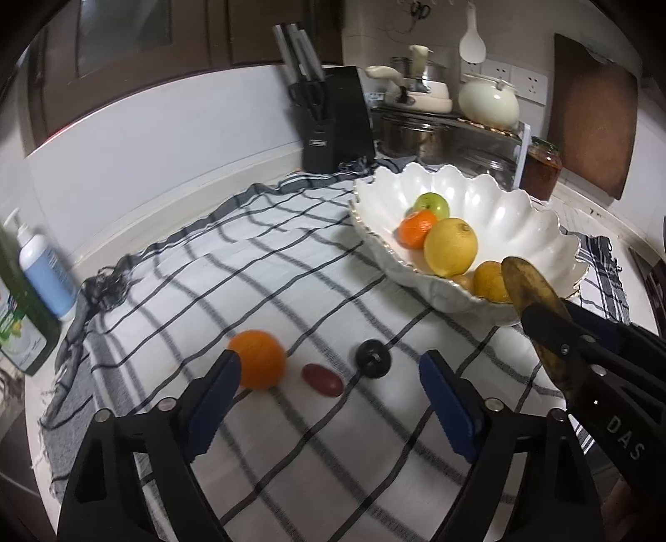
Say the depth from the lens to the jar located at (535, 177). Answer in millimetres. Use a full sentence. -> Along the camera's viewing axis, the jar located at (535, 177) is 406 mm out.
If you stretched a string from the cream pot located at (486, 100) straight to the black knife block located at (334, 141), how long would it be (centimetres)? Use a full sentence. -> The distance of the cream pot located at (486, 100) from the black knife block located at (334, 141) is about 37.2 cm.
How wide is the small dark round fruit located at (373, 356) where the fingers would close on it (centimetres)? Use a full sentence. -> From the image, the width of the small dark round fruit located at (373, 356) is estimated at 2.6 cm.
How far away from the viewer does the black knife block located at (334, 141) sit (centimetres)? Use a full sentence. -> The camera is separated from the black knife block located at (334, 141) by 43.3 cm.
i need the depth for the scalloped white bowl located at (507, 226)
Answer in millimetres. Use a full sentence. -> Looking through the camera, the scalloped white bowl located at (507, 226) is about 298 mm away.
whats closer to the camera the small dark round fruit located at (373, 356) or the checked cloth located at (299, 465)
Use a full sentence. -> Of the small dark round fruit located at (373, 356) and the checked cloth located at (299, 465), the lower depth value goes to the checked cloth.
